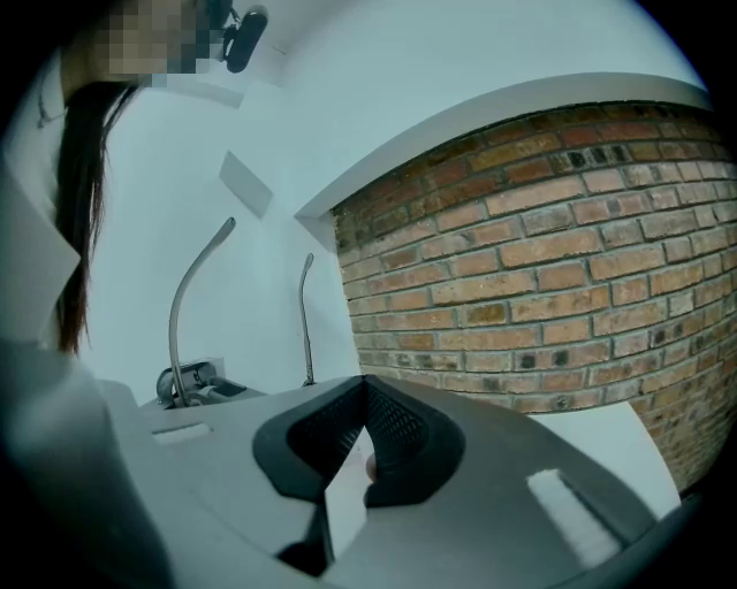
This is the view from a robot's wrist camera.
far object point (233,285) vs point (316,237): point (316,237)
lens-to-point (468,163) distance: 330mm
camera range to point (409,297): 461mm
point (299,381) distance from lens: 489mm
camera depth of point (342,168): 363mm
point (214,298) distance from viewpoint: 397mm
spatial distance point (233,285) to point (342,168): 443mm
